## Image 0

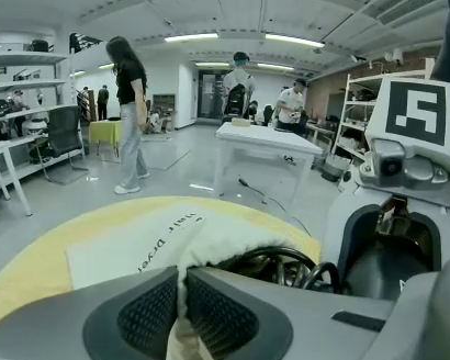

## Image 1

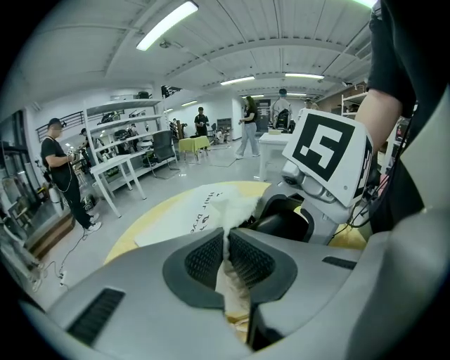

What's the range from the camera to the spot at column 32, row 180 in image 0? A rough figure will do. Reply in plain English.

That's 5 feet.

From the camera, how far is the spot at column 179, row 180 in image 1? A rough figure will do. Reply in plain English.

7 feet from the camera.

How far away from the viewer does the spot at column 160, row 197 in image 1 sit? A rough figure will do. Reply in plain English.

Its depth is about 5 feet.

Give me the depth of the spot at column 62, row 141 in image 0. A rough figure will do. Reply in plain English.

Looks like 5 feet.

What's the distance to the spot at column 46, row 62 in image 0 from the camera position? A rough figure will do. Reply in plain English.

It's 5 feet away.

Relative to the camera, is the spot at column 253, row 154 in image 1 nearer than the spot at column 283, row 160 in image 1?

no

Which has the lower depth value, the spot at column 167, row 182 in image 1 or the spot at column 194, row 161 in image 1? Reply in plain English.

The spot at column 167, row 182 in image 1 is nearer.

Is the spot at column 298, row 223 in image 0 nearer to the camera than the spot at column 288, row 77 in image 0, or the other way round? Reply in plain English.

That's the spot at column 298, row 223 in image 0.

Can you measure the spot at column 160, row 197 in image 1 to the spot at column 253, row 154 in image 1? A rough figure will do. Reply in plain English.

Roughly 9 feet in a straight line.

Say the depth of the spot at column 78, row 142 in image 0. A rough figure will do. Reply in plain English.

That's 6 feet.

